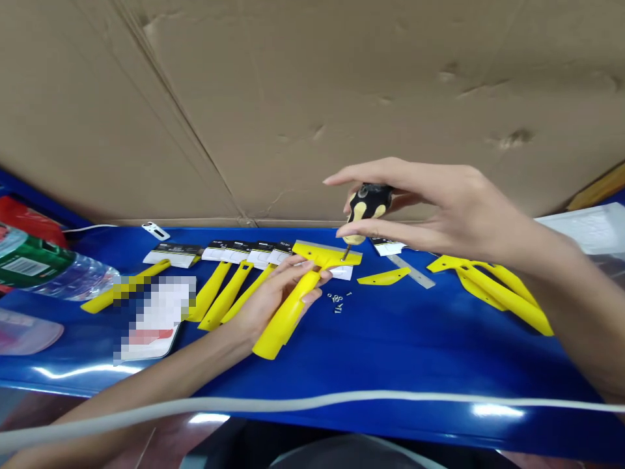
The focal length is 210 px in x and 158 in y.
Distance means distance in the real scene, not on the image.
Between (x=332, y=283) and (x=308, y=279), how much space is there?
107 millimetres

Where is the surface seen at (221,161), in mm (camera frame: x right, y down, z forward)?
(-148, -158, 335)

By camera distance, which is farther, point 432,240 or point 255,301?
point 255,301

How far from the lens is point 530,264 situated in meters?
0.14

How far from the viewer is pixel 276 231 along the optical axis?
1.668 feet

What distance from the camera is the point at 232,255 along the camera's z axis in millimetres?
413

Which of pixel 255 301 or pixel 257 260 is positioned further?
pixel 257 260

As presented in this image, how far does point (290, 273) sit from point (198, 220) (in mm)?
378

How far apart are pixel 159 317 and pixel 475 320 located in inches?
21.02

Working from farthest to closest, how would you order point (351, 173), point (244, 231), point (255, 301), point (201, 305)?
point (244, 231) > point (201, 305) > point (255, 301) > point (351, 173)

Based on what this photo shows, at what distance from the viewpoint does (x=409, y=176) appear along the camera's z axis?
12.4 centimetres

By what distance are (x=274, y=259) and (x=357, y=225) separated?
0.26 m

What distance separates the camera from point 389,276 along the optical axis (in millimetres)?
365

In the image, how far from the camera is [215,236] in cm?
52.0

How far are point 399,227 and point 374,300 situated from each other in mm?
235

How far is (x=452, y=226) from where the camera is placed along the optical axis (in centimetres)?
13.5

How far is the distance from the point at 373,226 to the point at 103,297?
0.47 m

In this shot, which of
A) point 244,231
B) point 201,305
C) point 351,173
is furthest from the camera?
point 244,231

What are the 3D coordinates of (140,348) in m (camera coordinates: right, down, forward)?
(-0.253, 0.221, 0.299)

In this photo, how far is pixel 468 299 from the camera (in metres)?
0.33

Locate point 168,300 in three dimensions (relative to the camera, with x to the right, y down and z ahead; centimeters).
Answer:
(-27.3, 16.7, 38.7)

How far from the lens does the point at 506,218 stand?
0.424 feet
